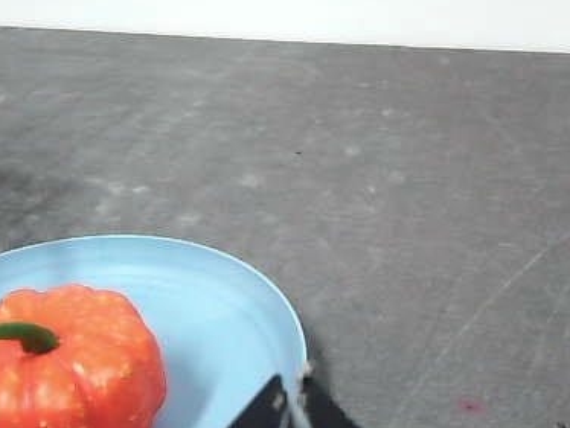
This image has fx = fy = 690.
Q1. the depth at the orange-red pumpkin near [52, 387]? Give it in metres.
A1. 0.229

Q2. Give the depth of the blue plate near [203, 299] relative to the camera. Give it in metres.
A2. 0.345

Q3. Find the distance between the point at [51, 49] and the camera. Give it in metres.
A3. 0.758

